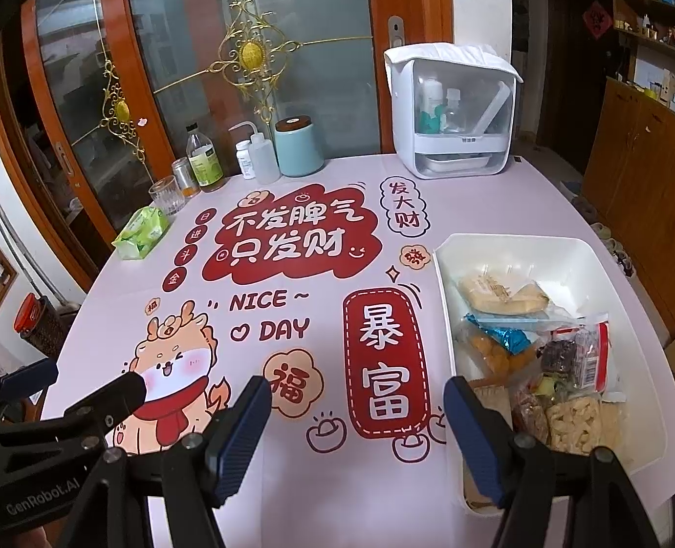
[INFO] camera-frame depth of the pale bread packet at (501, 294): 0.29 metres
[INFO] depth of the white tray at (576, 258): 0.34 metres
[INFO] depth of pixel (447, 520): 0.20 metres
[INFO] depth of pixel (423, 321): 0.38 metres
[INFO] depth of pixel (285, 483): 0.26 metres
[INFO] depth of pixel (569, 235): 0.46 metres
